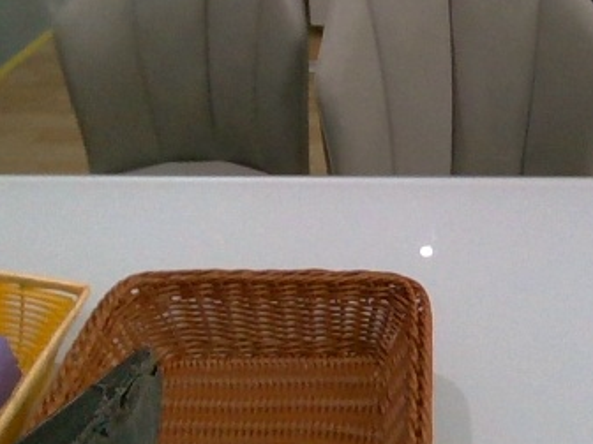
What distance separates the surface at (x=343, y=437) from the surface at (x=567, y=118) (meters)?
0.720
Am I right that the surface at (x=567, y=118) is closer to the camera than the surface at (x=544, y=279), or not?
no
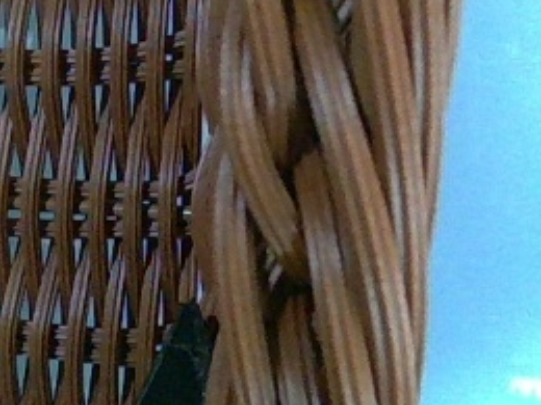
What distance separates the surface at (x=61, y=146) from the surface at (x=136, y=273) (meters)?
0.022
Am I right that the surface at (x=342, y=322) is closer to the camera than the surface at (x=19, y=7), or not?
yes
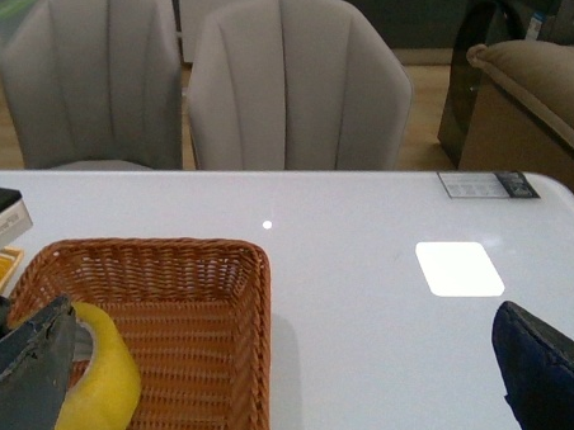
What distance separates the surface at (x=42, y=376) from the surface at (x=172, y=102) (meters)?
1.140
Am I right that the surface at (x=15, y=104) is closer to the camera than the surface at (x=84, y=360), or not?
no
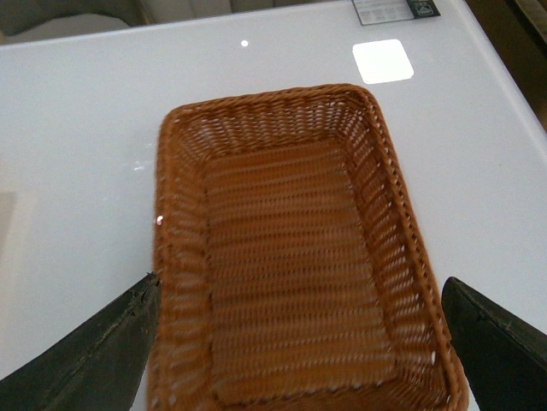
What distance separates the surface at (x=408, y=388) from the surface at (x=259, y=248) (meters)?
0.186
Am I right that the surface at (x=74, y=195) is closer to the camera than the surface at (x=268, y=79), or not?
yes
